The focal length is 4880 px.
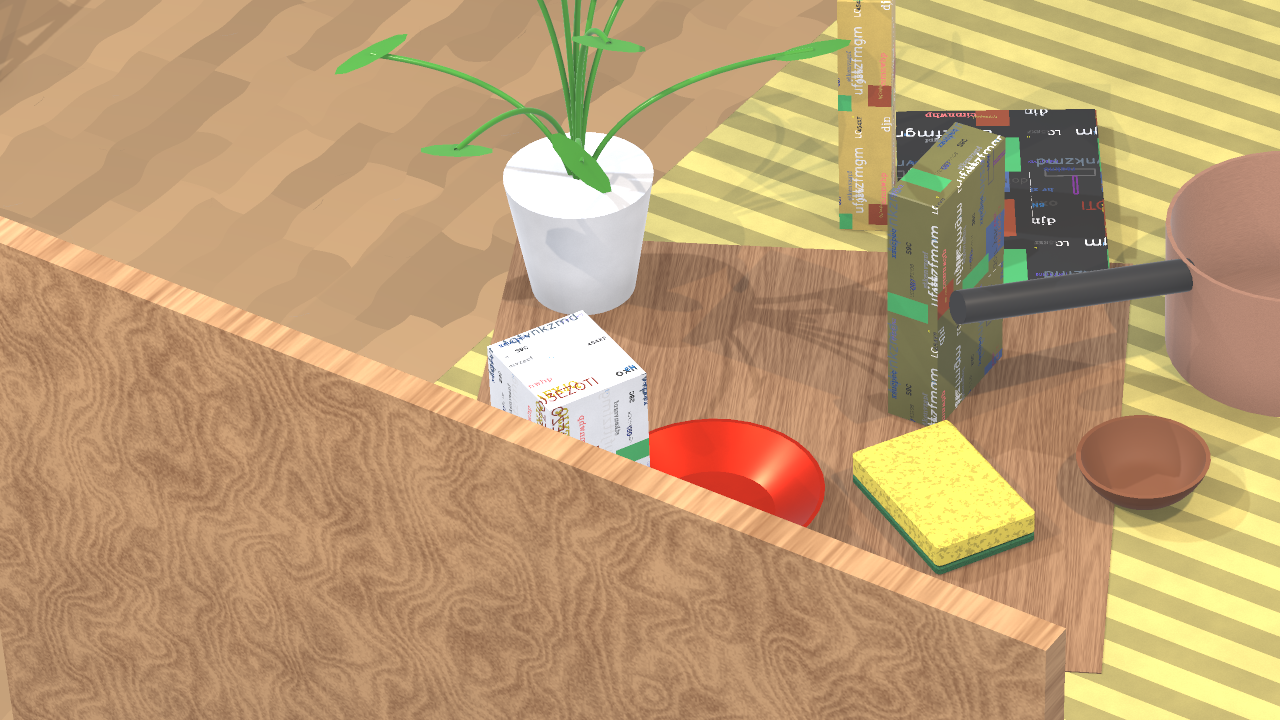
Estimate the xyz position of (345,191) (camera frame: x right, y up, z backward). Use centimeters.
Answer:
(-27.3, 15.6, -453.4)

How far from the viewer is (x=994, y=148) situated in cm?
311.5

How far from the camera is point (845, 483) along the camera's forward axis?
10.273 feet

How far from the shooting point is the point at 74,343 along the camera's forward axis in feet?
8.91

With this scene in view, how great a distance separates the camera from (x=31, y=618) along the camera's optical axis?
288.4 cm

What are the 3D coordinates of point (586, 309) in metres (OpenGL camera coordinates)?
(-0.036, 0.034, -3.280)

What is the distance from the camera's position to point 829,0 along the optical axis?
4.76 m

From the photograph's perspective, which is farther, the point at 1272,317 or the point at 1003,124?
the point at 1003,124

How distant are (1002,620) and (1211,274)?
0.90 metres

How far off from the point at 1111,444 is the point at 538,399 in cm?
43.8

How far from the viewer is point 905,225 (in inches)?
121.54

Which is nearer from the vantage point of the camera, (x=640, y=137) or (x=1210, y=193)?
(x=1210, y=193)

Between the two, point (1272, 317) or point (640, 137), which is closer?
point (1272, 317)

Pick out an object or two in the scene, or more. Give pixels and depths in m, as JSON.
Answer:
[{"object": "sponge", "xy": [943, 497], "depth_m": 3.078}, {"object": "bowl", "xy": [1143, 461], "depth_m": 3.132}]

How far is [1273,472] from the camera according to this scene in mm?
3127

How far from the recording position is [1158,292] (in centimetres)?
314.2

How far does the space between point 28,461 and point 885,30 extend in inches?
28.99

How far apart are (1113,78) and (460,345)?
1.00 meters
